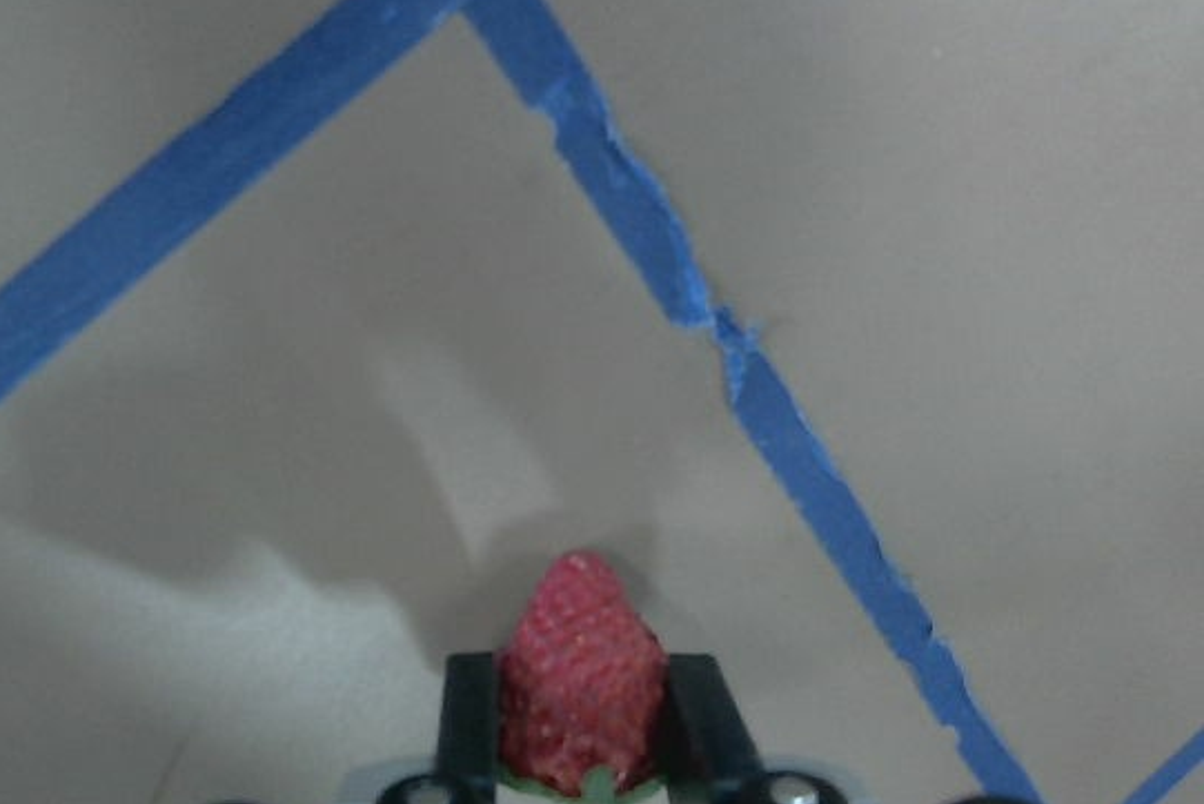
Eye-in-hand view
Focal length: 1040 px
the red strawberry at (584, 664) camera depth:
14.5cm.
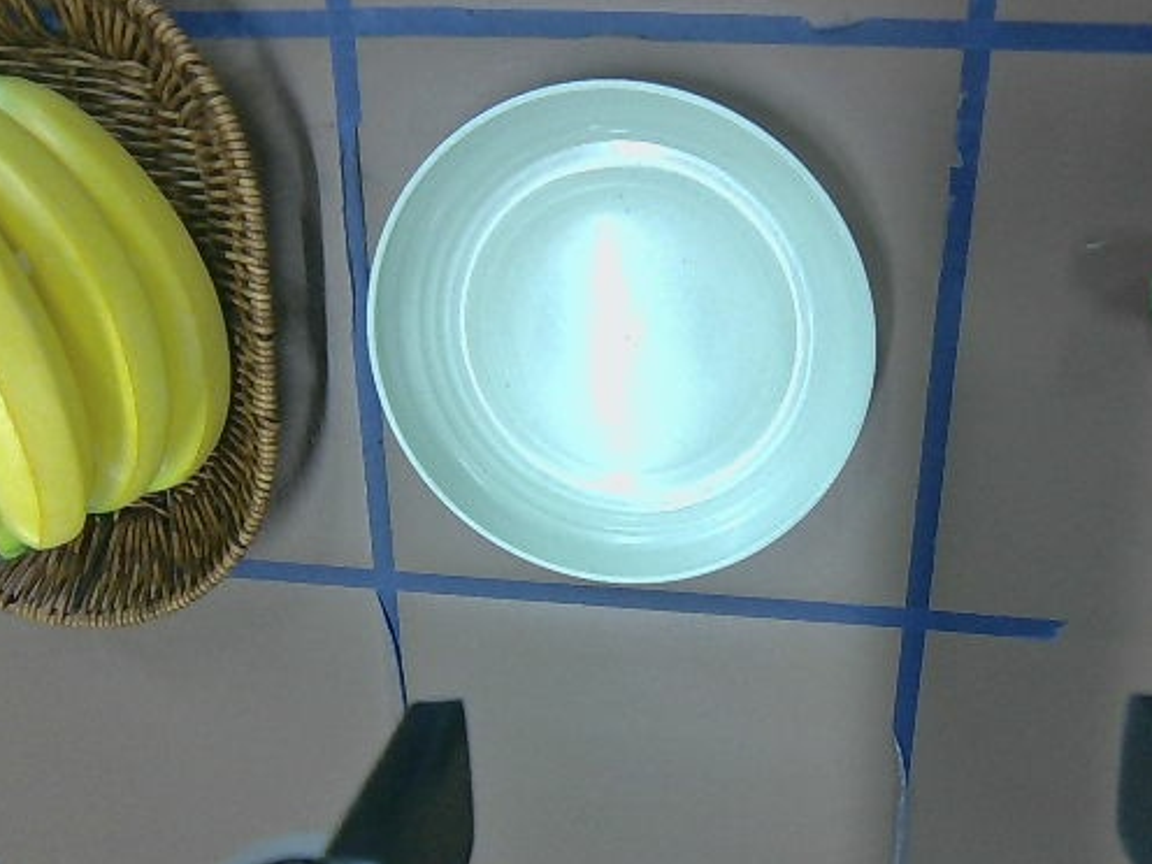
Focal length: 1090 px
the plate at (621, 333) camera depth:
43.4cm.
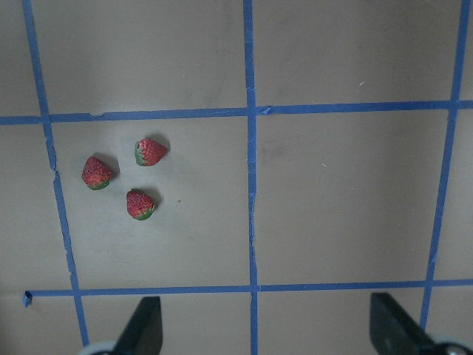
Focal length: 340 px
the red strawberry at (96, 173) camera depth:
39.4cm.
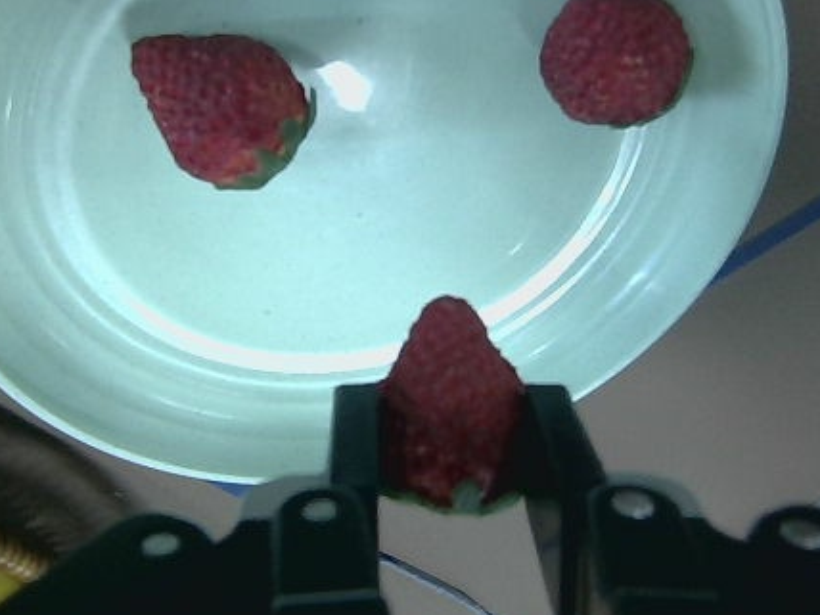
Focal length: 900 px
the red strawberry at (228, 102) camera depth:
17.6cm.
